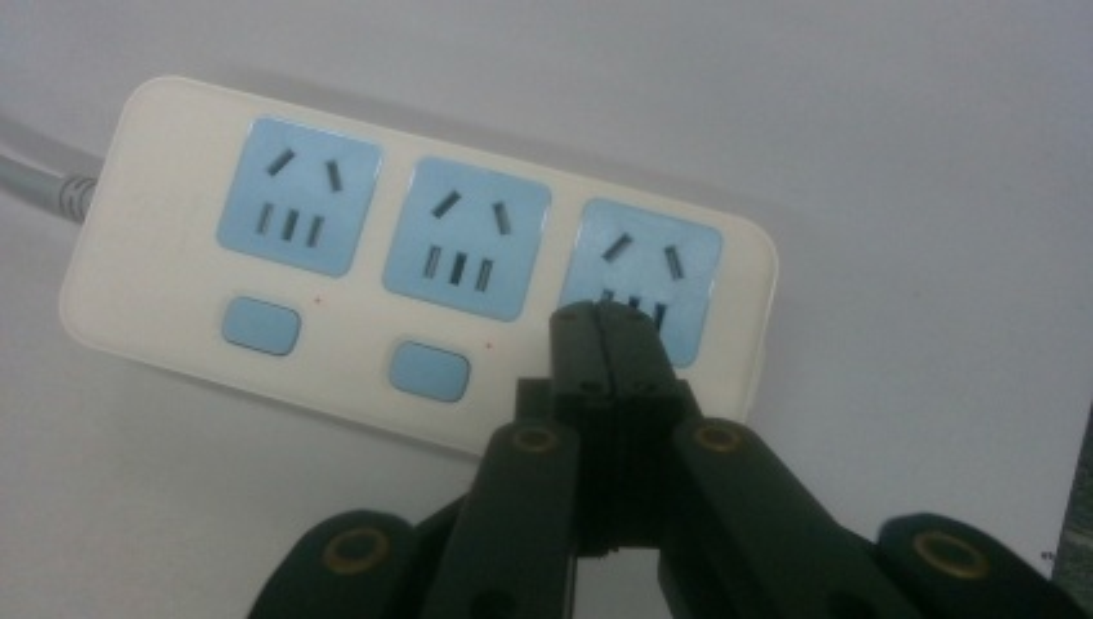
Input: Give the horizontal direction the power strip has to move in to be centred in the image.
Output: right
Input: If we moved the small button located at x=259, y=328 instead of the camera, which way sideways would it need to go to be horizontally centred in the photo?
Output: right
